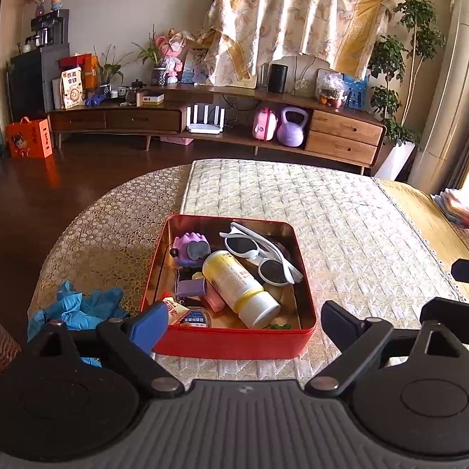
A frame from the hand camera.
true width of the bottle at (239, 288) (centimetres):
4.3
the red tin at (230, 344) distance to camera (centimetres):
26.2
the bottle at (239, 288) span (centimetres):
11.2
depth to the desk at (357, 230) (centimetres):
51.6
